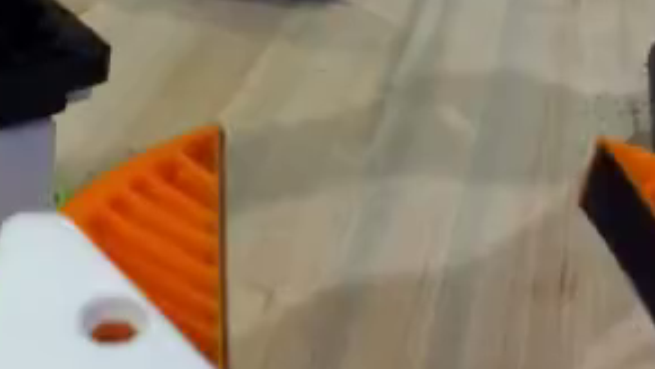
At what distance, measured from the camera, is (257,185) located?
1.446ft

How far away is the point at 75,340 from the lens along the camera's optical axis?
0.126 metres

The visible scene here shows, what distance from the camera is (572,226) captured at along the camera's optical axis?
0.444 metres

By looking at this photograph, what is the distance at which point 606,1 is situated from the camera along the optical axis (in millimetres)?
654

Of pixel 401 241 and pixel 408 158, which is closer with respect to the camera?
pixel 401 241

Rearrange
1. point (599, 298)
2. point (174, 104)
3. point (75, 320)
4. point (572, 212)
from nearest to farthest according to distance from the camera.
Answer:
1. point (75, 320)
2. point (599, 298)
3. point (572, 212)
4. point (174, 104)

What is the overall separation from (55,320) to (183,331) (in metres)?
0.022

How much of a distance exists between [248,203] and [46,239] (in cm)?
28.5

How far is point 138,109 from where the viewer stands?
48.1cm

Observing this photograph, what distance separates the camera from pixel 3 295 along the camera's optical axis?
0.130 meters

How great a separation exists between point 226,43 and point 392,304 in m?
0.244

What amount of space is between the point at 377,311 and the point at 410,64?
0.222 metres

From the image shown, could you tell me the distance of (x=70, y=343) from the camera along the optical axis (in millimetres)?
125

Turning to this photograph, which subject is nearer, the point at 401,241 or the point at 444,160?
the point at 401,241

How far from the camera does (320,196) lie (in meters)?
0.439

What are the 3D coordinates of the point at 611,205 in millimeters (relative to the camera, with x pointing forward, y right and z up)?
(195, 62, -4)

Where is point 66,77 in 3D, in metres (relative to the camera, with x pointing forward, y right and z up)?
(0.269, -0.089, 0.036)

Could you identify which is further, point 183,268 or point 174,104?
point 174,104

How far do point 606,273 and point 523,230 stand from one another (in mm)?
42

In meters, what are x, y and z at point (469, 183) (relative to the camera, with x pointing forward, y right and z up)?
(0.463, 0.076, 0.001)

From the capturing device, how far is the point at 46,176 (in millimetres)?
300

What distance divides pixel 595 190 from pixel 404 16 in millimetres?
423

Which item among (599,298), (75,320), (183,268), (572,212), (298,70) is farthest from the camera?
(298,70)
